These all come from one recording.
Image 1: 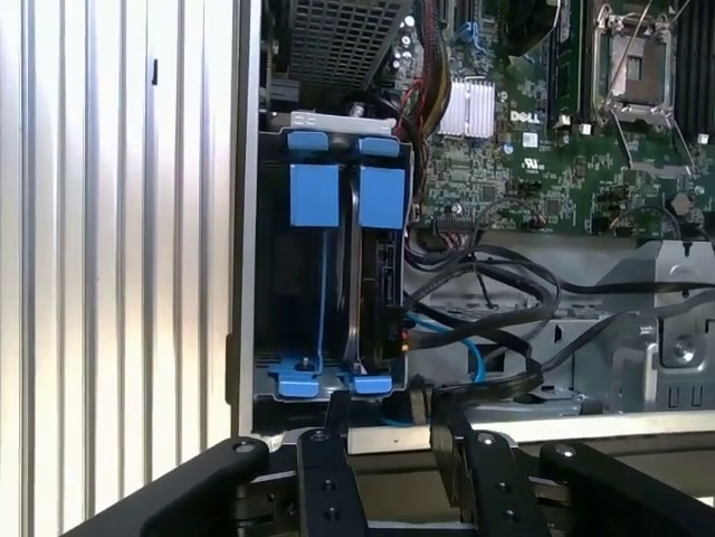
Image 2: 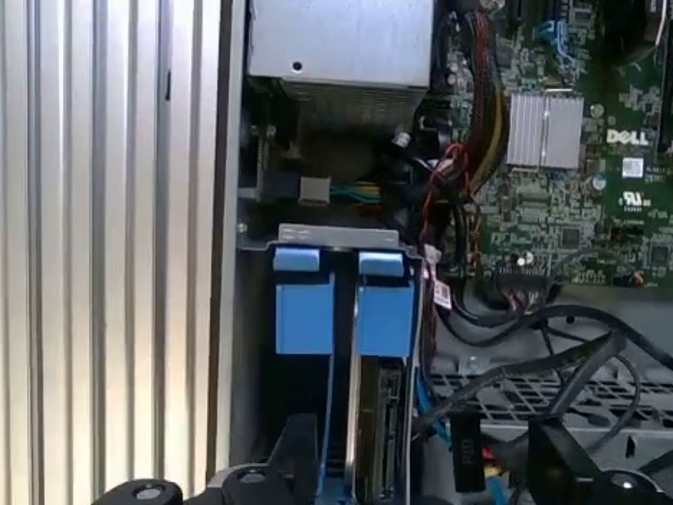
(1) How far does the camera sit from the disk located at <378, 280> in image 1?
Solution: I'd say 20.1 centimetres.
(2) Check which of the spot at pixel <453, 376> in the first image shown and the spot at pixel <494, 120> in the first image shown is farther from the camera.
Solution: The spot at pixel <494, 120> in the first image shown sits farther back.
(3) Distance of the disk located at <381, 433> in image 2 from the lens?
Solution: It's 22.4 centimetres away.
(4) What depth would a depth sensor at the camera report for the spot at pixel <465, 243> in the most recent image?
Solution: Depth: 27.9 centimetres.
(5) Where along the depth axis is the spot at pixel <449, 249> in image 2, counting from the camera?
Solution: Roughly 31.5 centimetres.
